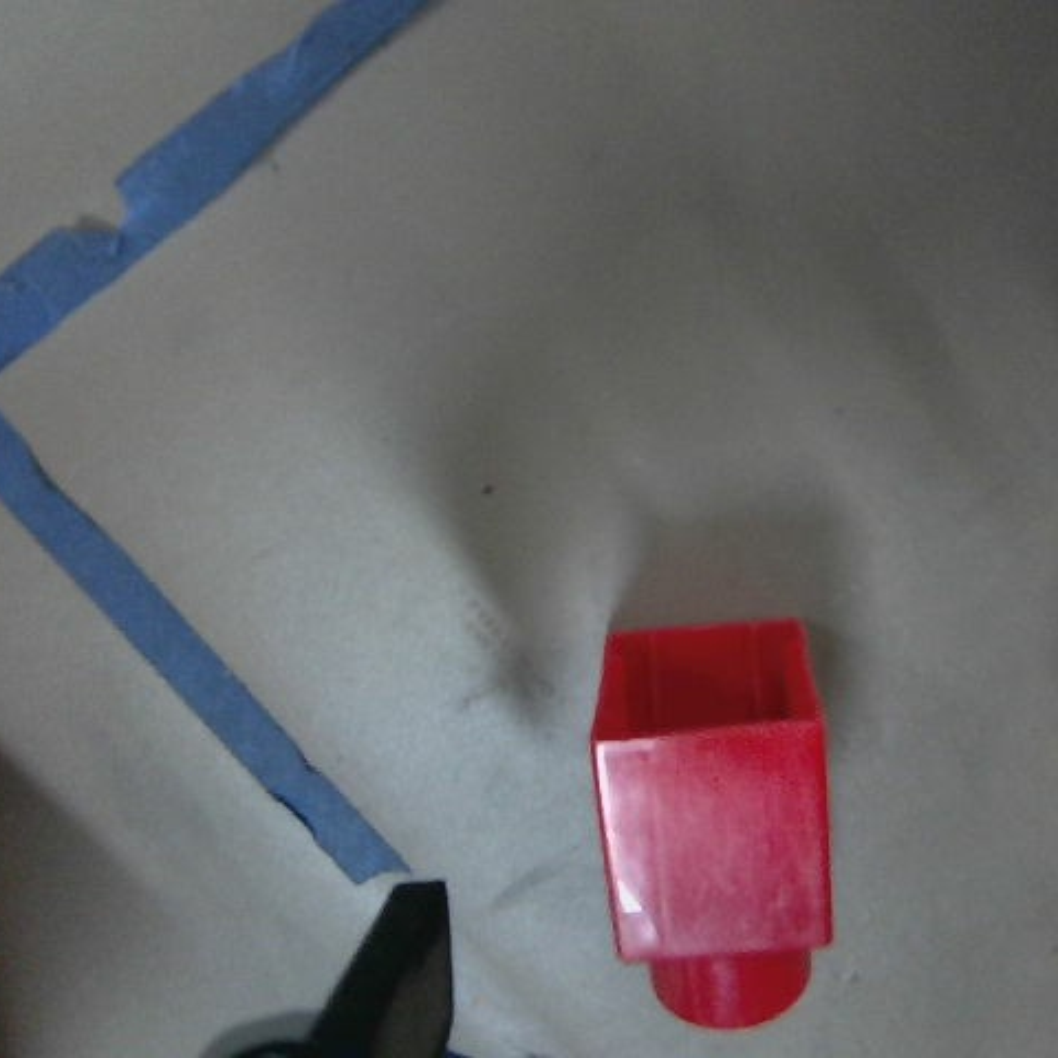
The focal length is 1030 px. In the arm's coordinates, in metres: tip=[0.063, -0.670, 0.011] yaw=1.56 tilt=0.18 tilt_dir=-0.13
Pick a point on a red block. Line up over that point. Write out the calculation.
Red block: pixel (710, 728)
Spot straight below the gripper: (754, 897)
Offset right in the picture ≈ -0.006 m
Offset up in the picture ≈ 0.038 m
Picture right, in the arm's axes = (cos(yaw), sin(yaw)) = (cos(1.56), sin(1.56)) = (0.011, 1.000)
Picture up, in the arm's axes = (-sin(yaw), cos(yaw)) = (-1.000, 0.011)
Move = offset right * picture right + offset up * picture up = -0.006 * (0.011, 1.000) + 0.038 * (-1.000, 0.011) = (-0.038, -0.006) m
Target = tip + move = (0.063, -0.670) + (-0.038, -0.006) = (0.025, -0.676) m
Distance to move = sqrt((-0.038)^2 + (-0.006)^2) = 0.038 m
Lined up before the move (within 0.02 m)? 0.038 >= 0.02, so no
